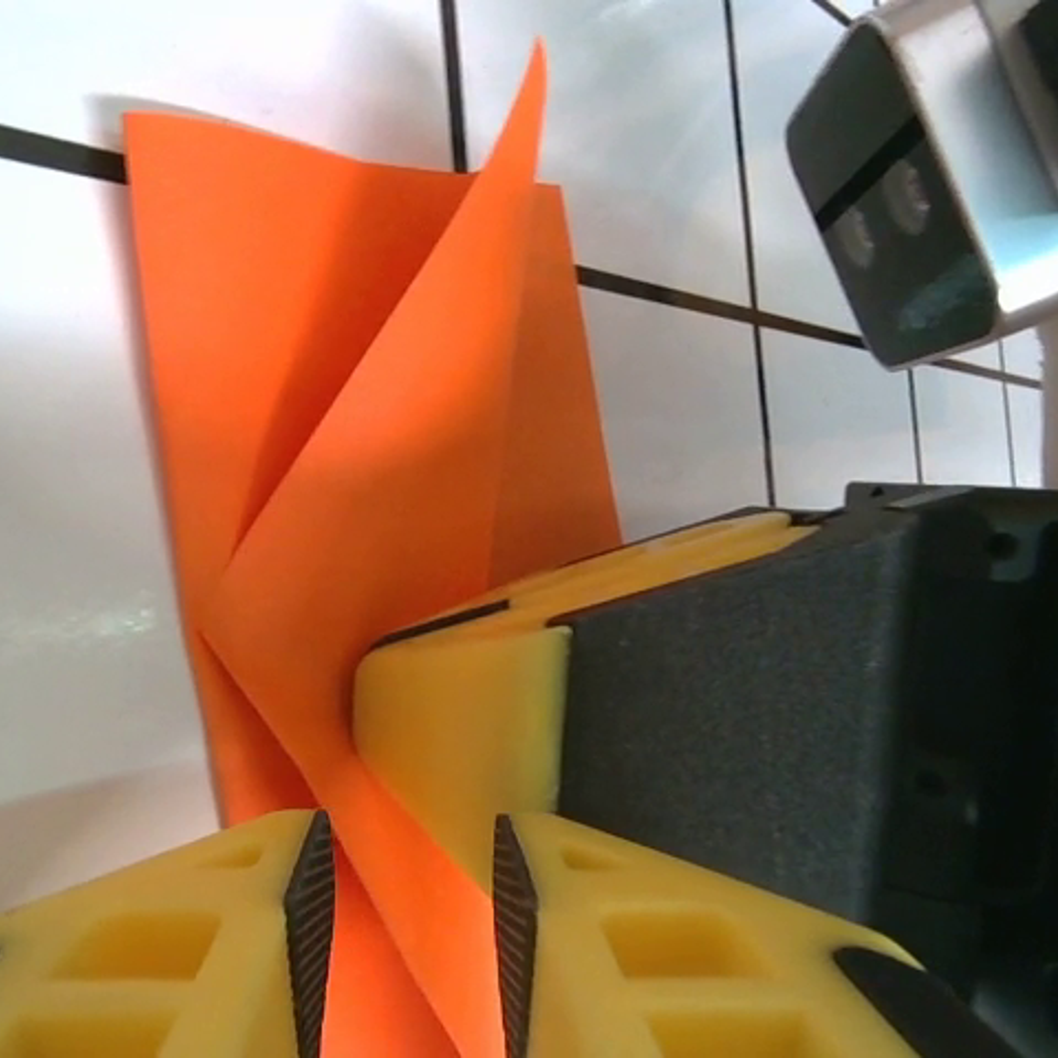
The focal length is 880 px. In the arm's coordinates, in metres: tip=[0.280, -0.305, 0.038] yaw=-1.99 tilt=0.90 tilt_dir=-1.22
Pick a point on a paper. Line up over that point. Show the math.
Paper: at (362, 397)
Spot straight below the gripper: (261, 809)
Error right in the picture ≈ 0.011 m
Error up in the picture ≈ 0.056 m
Picture right, in the arm's axes = (cos(yaw), sin(yaw)) = (cos(-1.99), sin(-1.99)) = (-0.407, -0.913)
Picture up, in the arm's axes = (-sin(yaw), cos(yaw)) = (0.913, -0.407)
Move = error right × picture right + error up × picture up = 0.011 × (-0.407, -0.913) + 0.056 × (0.913, -0.407) = (0.047, -0.033) m
New position = tip + move = (0.280, -0.305) + (0.047, -0.033) = (0.327, -0.338) m
Distance to move = √(0.047² + (-0.033)²) = 0.057 m
Already lined up (within 0.02 m)? 0.057 ≥ 0.02, so no
